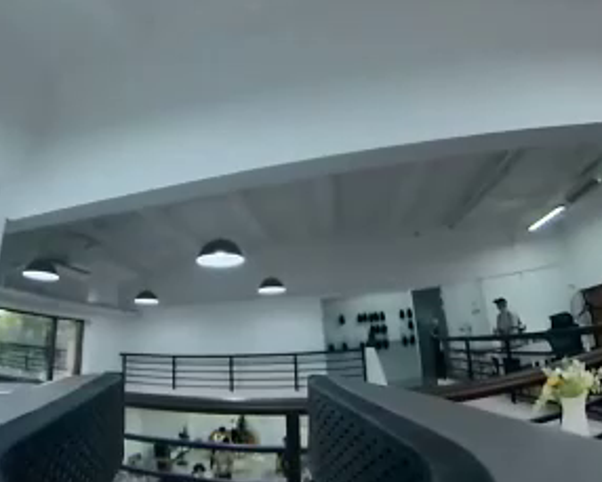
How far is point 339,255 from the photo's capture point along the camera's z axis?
7.506 m

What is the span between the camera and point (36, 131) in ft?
6.988

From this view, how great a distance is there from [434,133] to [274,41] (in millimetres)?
1324

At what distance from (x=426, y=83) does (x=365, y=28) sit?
65.5 cm

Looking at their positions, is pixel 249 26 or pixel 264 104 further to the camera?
pixel 249 26

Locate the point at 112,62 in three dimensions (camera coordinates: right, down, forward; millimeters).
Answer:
(-1624, -1624, 2270)

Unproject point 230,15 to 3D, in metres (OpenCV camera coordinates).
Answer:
(-0.498, -1.852, 2.224)

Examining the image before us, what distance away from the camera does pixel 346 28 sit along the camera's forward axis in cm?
207.9

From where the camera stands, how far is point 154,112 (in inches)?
78.86

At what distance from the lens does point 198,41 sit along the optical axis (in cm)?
221.1

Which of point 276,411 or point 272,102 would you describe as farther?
point 272,102

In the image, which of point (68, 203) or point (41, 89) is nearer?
point (68, 203)

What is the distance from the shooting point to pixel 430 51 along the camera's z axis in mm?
1930

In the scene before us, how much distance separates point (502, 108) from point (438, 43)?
2.085 feet

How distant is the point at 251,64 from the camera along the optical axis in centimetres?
205.5

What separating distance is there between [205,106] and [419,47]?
150.6 centimetres

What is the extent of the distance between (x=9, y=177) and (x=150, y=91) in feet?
4.512

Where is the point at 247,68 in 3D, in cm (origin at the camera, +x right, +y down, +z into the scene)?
(-33.6, -121.3, 204.2)

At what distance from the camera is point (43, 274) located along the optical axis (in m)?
3.609

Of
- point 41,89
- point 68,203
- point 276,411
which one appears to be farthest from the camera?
point 41,89

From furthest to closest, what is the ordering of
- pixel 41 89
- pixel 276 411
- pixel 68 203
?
pixel 41 89 > pixel 68 203 > pixel 276 411

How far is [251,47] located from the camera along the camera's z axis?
2.117 meters

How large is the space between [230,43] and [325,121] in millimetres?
1109
